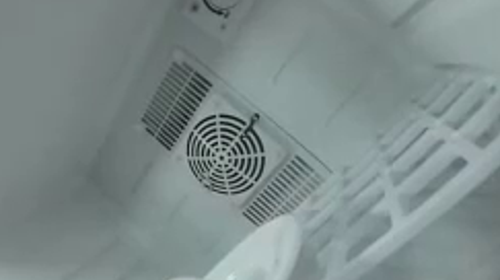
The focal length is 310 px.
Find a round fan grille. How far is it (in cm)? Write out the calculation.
Location: (225, 153)
Edge pixels: (225, 114), (225, 194)
Size in the image = 194 - 114 = 80 px
Physical size ≈ 7.9 cm
Depth = focal length × physical size / size in the image = 310 × 7.9 / 80 = 30.6 cm
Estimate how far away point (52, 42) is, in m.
0.199
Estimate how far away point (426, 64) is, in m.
0.191
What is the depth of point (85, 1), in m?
0.193
